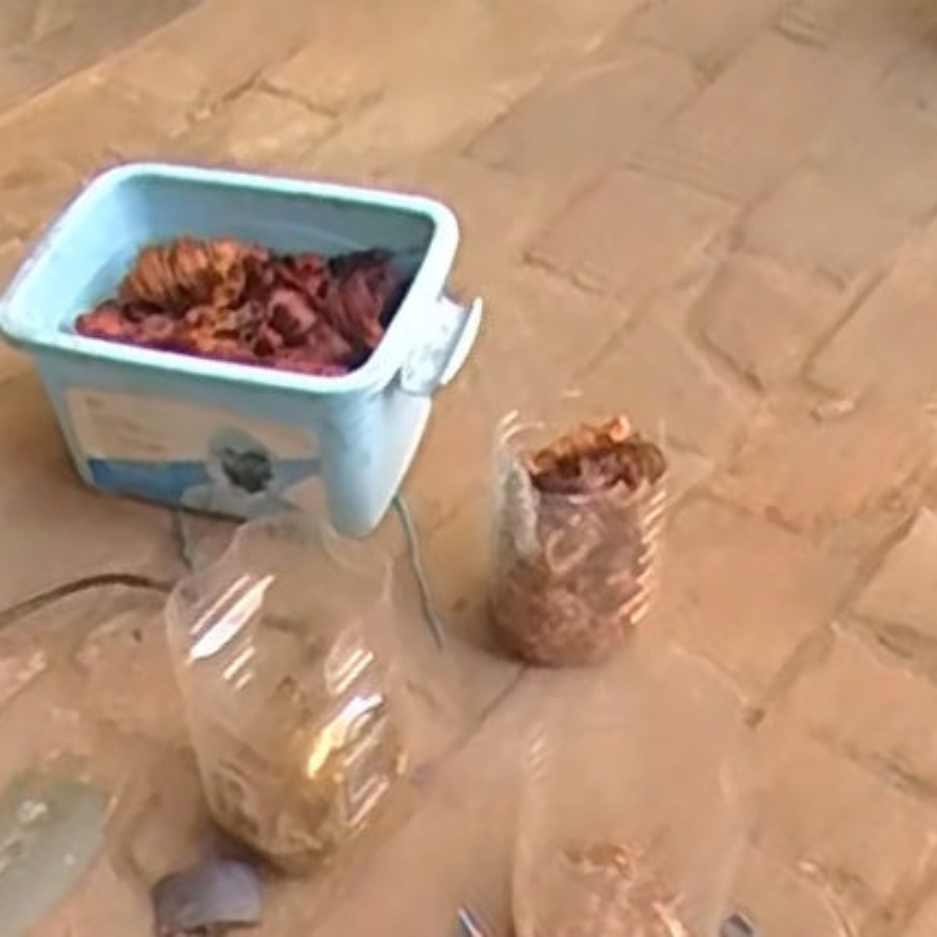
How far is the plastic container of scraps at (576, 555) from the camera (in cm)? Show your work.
Edges: (586, 421), (567, 667)
Physical size: about 14.3 cm
Size in the image = sqrt((586 - 567)^2 + (667 - 421)^2) = 247 px
Focal length: about 1540 px
Distance = focal length * physical size / size in the image = 1540 * 14.3 / 247 = 89.2 cm
